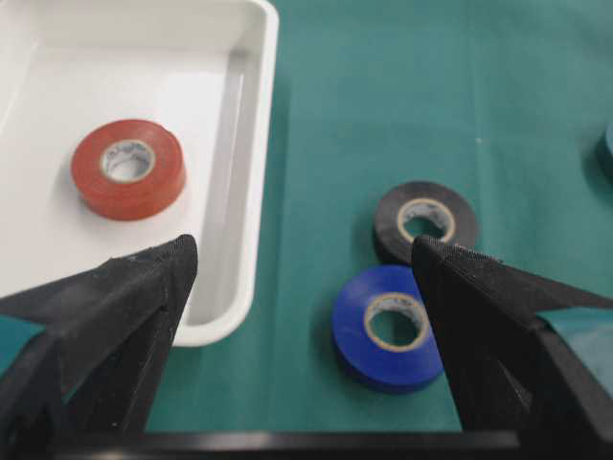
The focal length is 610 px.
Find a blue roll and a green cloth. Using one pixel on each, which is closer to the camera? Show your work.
Blue roll: at (390, 368), depth ≈ 34.2 cm
Green cloth: at (482, 98), depth ≈ 48.3 cm
Comparison: 34.2 < 48.3
Closer to the camera: blue roll
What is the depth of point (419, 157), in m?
0.450
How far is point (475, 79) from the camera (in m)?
0.495
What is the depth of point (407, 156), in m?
0.450
